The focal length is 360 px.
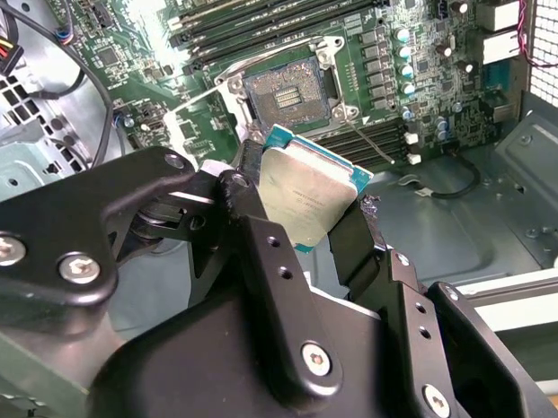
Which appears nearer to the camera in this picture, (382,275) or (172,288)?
(382,275)

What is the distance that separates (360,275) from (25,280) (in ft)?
0.310

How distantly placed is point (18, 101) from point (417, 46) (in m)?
0.313

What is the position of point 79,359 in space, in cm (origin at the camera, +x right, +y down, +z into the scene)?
(-3.3, 2.5, 5.8)

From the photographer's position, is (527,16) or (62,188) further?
(527,16)

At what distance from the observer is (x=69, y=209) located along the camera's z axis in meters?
0.072

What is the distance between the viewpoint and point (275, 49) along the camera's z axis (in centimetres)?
26.2

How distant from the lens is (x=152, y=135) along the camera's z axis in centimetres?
30.8

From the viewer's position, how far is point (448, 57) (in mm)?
265

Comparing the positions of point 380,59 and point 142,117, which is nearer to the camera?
point 380,59

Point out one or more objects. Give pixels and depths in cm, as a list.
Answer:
- cpu (308,195): 14.4 cm

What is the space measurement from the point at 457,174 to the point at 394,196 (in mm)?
54

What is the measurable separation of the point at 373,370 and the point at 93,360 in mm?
53

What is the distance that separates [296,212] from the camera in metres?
0.150

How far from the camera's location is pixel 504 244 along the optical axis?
0.731 feet

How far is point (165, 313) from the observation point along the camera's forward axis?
0.861ft

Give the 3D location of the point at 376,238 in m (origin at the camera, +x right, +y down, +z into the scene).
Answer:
(0.034, 0.010, 0.124)

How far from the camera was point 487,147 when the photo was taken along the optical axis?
30.2 centimetres
